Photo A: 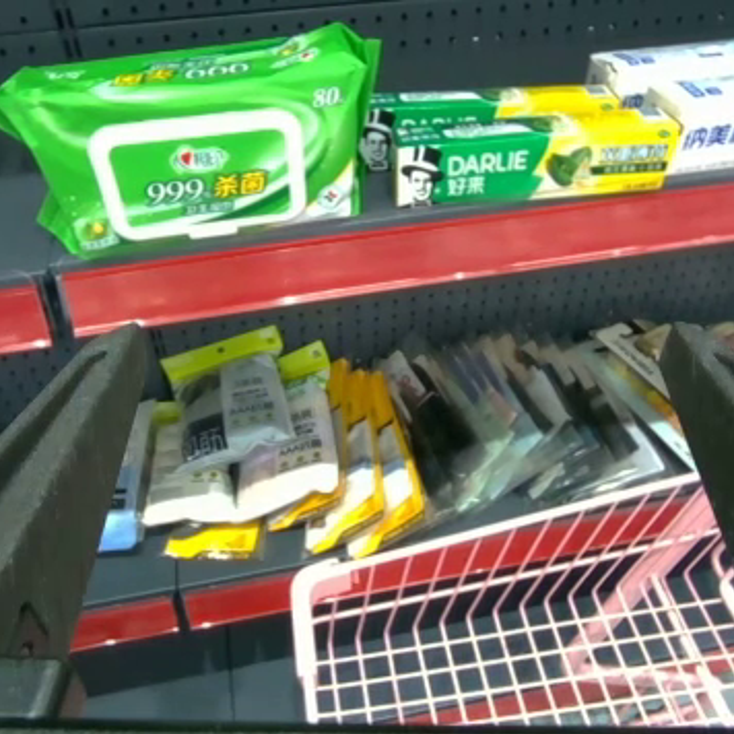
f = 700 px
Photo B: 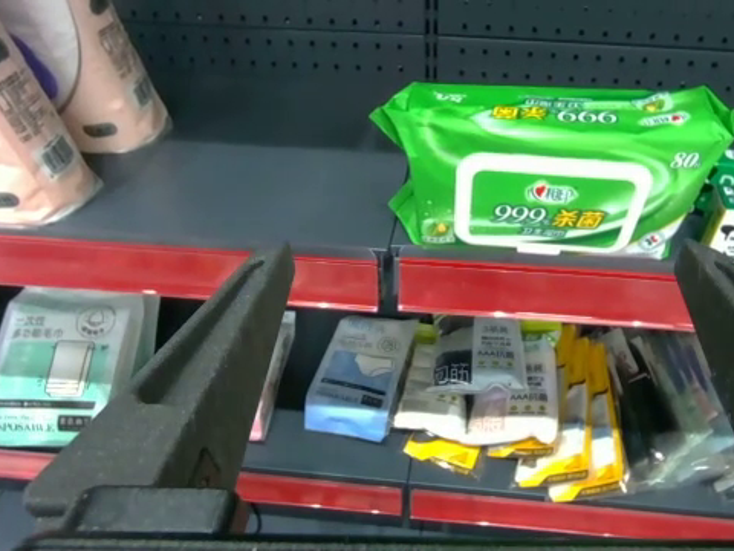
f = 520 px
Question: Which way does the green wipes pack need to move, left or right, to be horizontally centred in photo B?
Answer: Left.

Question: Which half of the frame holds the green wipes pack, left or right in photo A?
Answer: Left.

